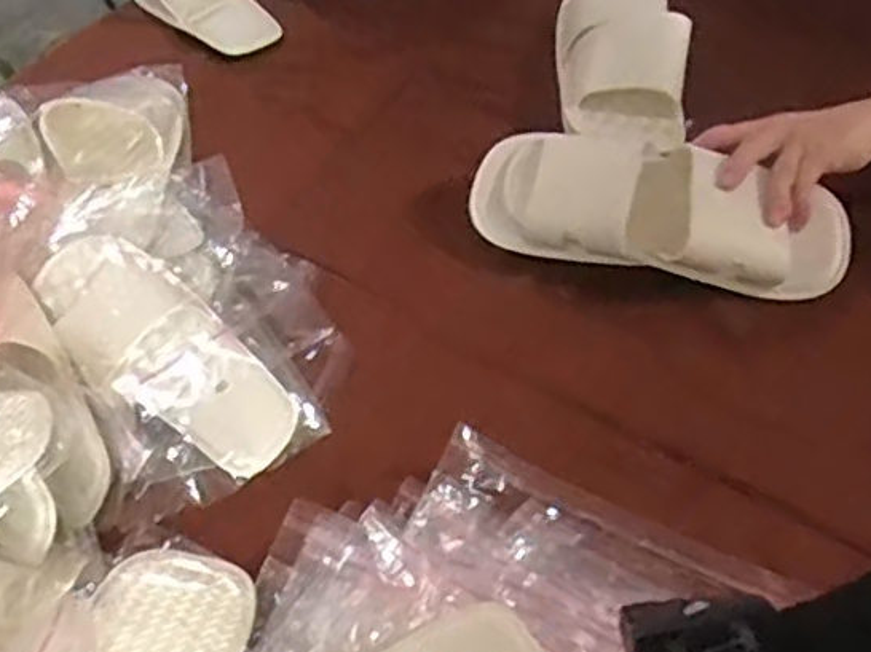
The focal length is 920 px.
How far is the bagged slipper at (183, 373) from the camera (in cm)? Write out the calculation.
Opposite edges: (55, 252), (269, 468)
Real size across the view ≈ 22.7 cm
Apparent size = √((269 − 55)² + (468 − 252)²) = 304 px
Depth = focal length × real size / apparent size = 920 × 22.7 / 304 = 68.7 cm
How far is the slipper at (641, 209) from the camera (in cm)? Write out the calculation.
Opposite edges: (473, 177), (852, 248)
Real size across the view ≈ 31.9 cm
Apparent size = √((852 − 473)² + (248 − 177)²) = 386 px
Depth = focal length × real size / apparent size = 920 × 31.9 / 386 = 76.0 cm
